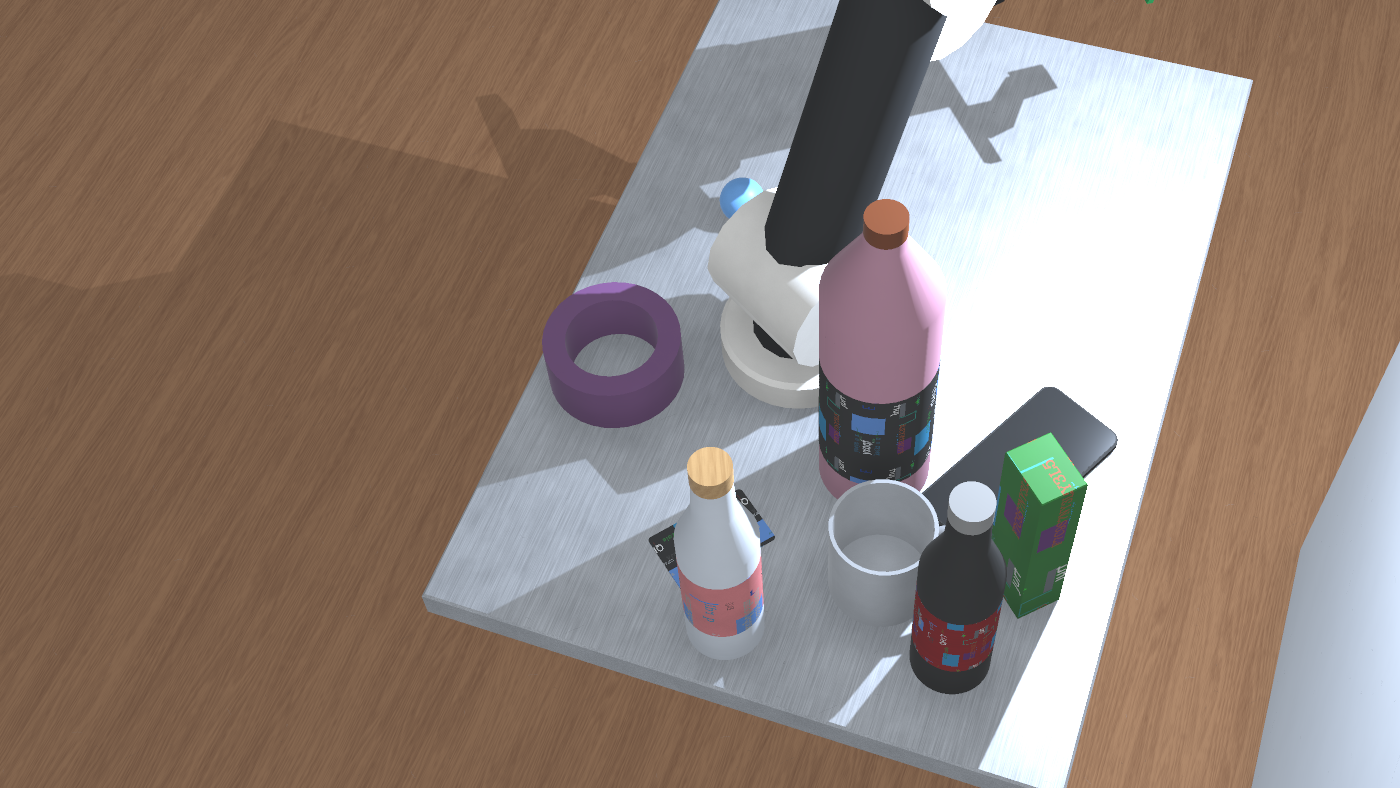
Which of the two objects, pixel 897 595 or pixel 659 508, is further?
pixel 659 508

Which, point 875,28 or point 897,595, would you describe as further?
point 897,595

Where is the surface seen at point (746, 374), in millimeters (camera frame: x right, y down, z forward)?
(38, -16, 1422)

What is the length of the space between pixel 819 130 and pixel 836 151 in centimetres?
1.9

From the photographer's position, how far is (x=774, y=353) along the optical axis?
1426 millimetres

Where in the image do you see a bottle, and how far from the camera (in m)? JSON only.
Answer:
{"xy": [719, 561], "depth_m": 1.195}

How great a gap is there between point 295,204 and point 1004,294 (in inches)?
56.92

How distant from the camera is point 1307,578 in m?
2.07

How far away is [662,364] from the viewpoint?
141.1 cm

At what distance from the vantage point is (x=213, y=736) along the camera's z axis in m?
2.16

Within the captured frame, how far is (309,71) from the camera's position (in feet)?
9.13

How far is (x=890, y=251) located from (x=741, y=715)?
1.10 meters

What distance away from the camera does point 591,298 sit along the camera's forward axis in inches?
57.15

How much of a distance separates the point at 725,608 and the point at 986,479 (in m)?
0.26

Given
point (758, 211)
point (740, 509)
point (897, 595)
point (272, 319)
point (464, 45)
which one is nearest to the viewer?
point (740, 509)

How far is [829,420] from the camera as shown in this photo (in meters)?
1.31

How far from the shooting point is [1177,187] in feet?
5.07

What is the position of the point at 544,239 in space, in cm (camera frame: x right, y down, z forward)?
(-22.7, -22.6, 256.7)
